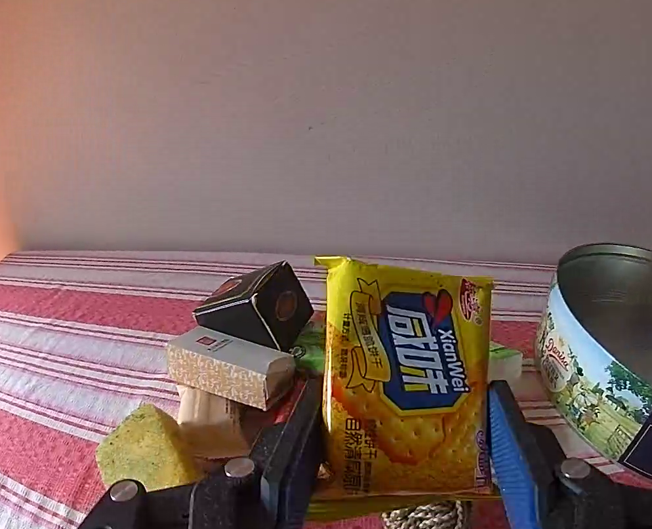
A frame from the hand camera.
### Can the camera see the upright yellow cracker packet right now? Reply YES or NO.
YES

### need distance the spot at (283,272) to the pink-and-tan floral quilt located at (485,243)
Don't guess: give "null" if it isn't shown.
null

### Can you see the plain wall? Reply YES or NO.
YES

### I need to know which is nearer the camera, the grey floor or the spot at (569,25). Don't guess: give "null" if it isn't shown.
null

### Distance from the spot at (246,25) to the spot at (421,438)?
Approx. 38.5 cm

